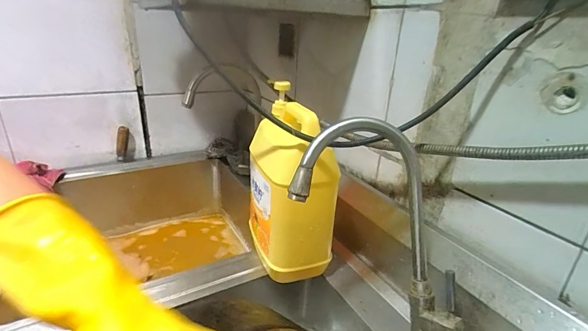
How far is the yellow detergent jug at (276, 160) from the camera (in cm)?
59.8
